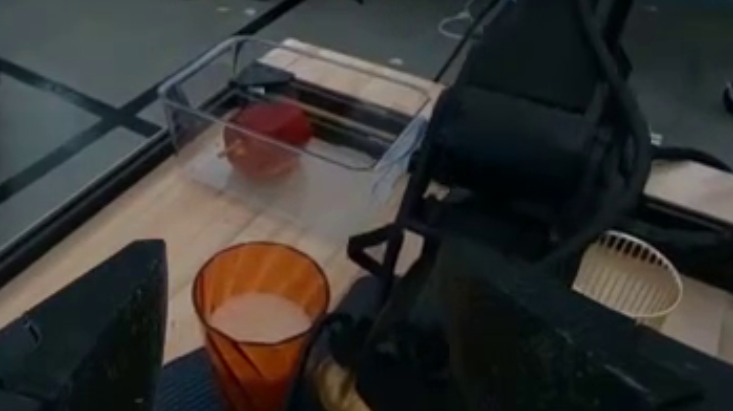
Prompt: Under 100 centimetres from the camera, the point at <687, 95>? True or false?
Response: False

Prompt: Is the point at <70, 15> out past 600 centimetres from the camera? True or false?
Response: False

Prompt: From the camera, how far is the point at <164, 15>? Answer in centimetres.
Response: ~283.5 centimetres

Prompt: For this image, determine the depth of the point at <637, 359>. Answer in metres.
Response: ~0.074 metres

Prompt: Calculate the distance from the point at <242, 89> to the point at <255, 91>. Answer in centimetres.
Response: ~1.6 centimetres

